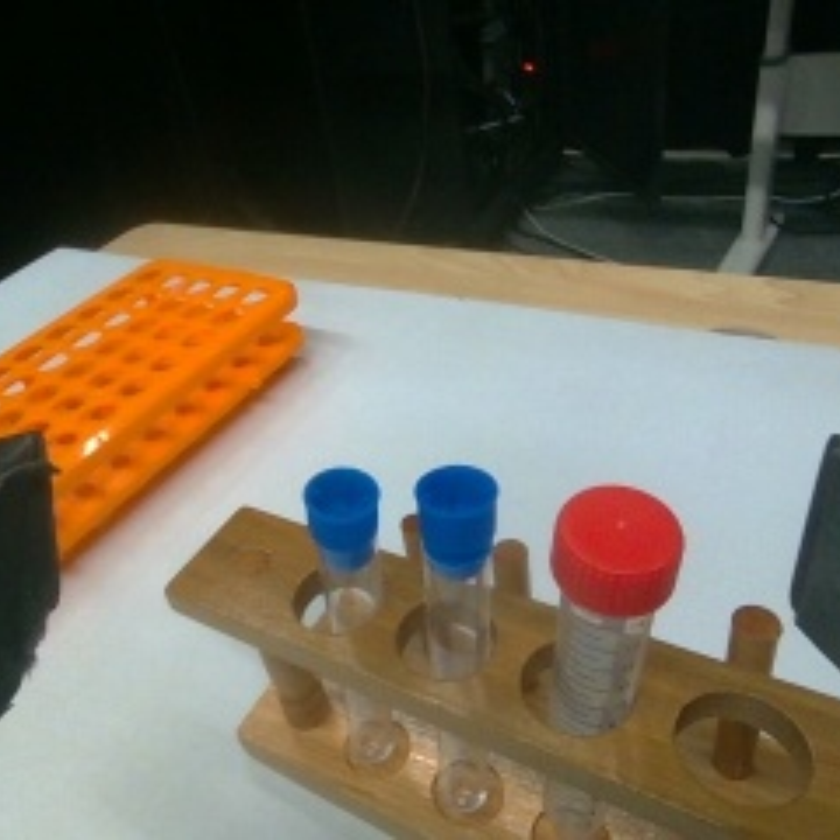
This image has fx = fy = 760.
Q: How wide does the red cap at (617, 533) measure?
(A) 3.0 inches (B) 1.5 inches (C) 0.8 inches
A: C
Q: For this image, determine the depth of the red cap at (617, 533).
(A) 7.7 inches (B) 4.9 inches (C) 12.1 inches
A: B
Q: How far is the wooden tube stand at (246, 586) from where the picture was taken?
(A) 3.6 inches (B) 7.7 inches (C) 16.6 inches
A: B
Q: Determine the distance from the red cap at (617, 533) to the wooden tube stand at (246, 586).
(A) 2.2 inches (B) 1.2 inches (C) 7.3 inches (D) 4.0 inches
A: D
